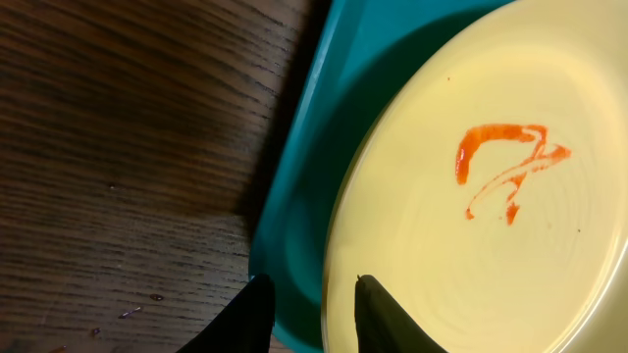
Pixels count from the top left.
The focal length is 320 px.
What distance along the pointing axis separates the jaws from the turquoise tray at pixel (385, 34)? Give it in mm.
47

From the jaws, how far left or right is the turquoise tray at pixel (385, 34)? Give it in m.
0.025 to the right

